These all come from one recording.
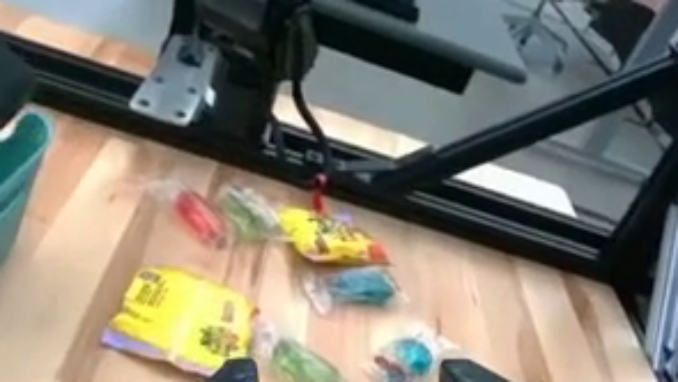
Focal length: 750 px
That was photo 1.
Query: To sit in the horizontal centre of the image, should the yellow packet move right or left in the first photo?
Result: right
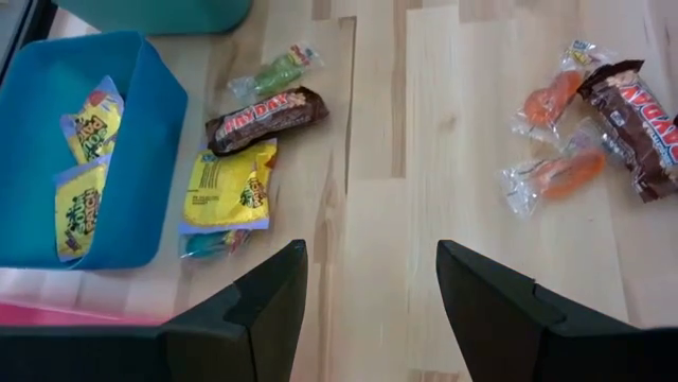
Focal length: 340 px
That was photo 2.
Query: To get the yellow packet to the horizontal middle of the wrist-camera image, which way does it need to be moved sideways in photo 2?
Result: right
